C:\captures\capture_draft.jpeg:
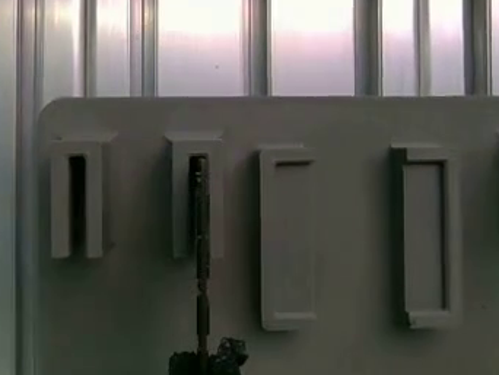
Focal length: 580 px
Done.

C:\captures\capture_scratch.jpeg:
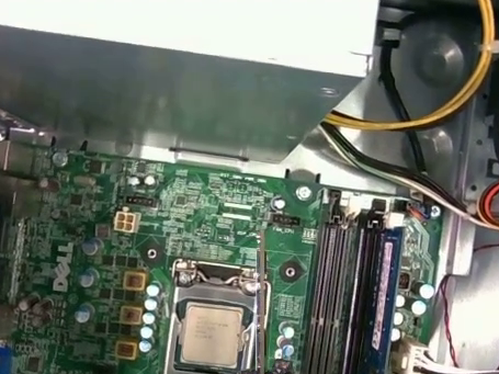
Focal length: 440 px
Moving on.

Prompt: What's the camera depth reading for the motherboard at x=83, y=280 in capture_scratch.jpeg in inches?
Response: Approximately 8.6 in

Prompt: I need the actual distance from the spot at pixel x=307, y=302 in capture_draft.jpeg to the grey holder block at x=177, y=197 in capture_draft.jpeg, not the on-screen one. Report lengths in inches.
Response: Approximately 2.1 in

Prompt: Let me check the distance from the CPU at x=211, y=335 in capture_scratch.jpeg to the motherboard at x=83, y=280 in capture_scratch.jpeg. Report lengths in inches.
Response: Approximately 2.8 in

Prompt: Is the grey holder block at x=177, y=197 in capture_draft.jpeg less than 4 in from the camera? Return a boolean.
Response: False

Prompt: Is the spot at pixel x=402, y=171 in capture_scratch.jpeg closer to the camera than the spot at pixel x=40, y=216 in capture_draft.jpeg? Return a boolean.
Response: False

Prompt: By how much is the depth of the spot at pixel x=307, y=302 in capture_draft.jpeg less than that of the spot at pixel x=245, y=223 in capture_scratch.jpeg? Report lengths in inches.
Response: 1.6 in

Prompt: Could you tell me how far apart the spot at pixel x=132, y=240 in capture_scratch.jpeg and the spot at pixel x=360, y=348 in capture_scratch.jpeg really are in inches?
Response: Approximately 5.3 in

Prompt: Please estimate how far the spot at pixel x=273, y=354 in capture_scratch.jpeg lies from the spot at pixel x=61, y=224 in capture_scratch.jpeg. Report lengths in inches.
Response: Approximately 5.3 in

